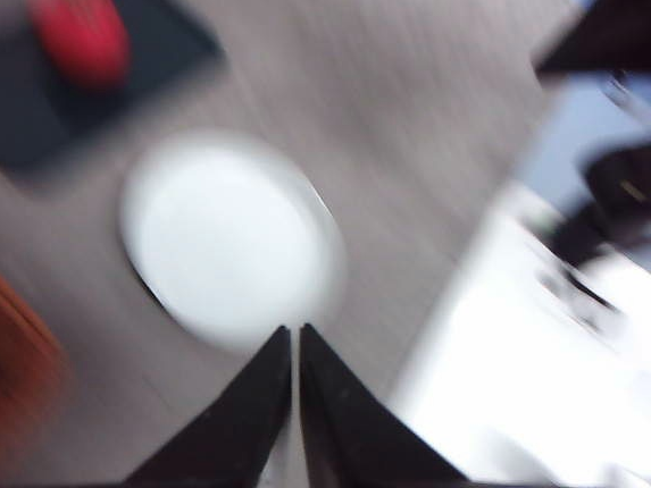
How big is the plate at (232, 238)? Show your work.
Physical span ≈ 18.4 cm
Opposite edges: (151, 290), (309, 182)
Span in pixels = √((309 − 151)² + (290 − 182)²) = 191 px
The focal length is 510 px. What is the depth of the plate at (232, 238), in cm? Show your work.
Depth = focal length × physical span / span in pixels = 510 × 18.4 / 191 = 49.1 cm
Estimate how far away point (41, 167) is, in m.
0.458
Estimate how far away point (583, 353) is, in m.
0.515
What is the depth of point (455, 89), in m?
0.681
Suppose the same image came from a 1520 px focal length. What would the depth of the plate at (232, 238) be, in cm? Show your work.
Depth = focal length × physical span / span in pixels = 1520 × 18.4 / 191 = 146.4 cm
